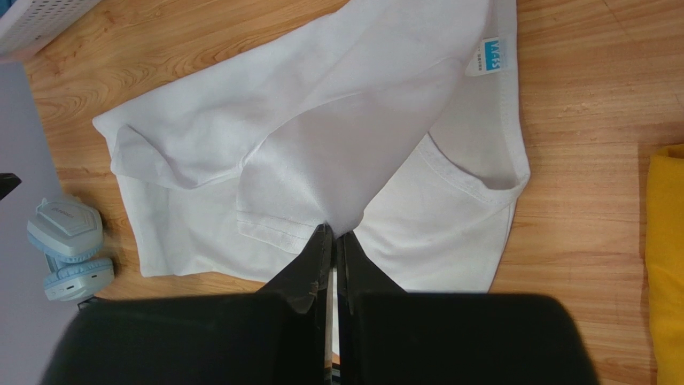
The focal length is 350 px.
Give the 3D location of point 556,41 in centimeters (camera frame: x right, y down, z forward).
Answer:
(15.3, -10.4, 23.8)

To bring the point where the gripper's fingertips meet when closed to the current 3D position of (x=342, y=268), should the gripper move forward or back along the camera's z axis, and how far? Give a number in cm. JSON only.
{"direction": "back", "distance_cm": 5.3}

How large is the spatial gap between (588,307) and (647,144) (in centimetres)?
13.0

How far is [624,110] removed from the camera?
230 mm

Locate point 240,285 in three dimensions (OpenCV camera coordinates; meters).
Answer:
(-0.133, 0.128, 0.468)

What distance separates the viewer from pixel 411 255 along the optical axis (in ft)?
1.090

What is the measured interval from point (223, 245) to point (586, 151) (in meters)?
0.411

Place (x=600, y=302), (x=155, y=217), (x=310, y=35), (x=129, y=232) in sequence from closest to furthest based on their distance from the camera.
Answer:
(x=600, y=302) < (x=310, y=35) < (x=155, y=217) < (x=129, y=232)

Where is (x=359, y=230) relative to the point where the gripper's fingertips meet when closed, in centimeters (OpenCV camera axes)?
(2.3, 2.2, 20.3)

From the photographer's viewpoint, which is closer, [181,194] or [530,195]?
[530,195]

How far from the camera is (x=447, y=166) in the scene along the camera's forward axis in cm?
29.5

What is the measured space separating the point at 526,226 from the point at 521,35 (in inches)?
5.76

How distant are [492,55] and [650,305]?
8.23 inches

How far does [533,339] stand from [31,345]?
3.037 ft

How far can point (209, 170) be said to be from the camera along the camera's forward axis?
0.411 m

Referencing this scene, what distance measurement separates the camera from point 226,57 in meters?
0.382

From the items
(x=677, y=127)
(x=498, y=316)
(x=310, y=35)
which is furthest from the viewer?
(x=310, y=35)

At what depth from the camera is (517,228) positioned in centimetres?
28.1

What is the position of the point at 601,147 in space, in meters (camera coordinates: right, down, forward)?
(0.186, -0.031, 0.241)

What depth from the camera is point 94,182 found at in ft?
1.926

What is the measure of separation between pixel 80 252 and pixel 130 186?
0.458 feet

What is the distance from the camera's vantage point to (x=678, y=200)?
20.4 centimetres

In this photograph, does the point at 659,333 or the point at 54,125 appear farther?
the point at 54,125

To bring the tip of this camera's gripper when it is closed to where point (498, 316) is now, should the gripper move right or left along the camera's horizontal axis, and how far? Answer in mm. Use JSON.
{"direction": "right", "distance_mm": 16}

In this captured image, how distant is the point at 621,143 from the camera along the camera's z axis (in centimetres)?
23.5

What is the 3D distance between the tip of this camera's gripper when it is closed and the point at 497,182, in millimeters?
184
